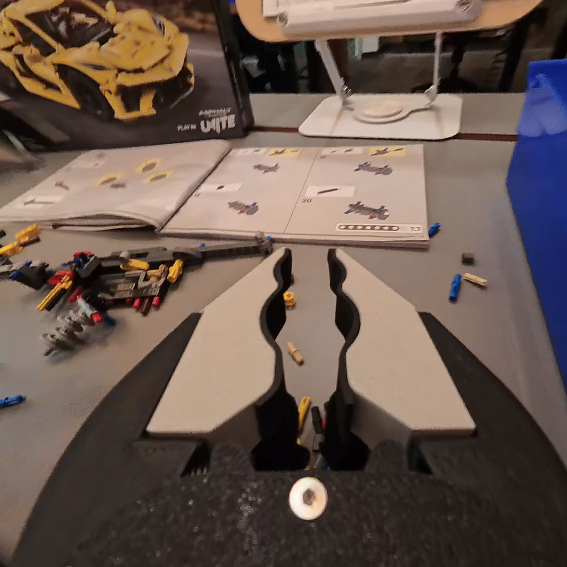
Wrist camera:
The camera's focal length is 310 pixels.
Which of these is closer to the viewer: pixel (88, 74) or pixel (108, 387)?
pixel (108, 387)
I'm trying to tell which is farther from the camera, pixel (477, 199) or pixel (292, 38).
pixel (292, 38)
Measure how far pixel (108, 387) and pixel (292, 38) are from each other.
41.5 centimeters
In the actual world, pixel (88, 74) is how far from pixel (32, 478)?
50.3 centimeters
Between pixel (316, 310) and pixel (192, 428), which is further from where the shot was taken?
pixel (316, 310)
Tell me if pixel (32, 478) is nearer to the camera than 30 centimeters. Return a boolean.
true
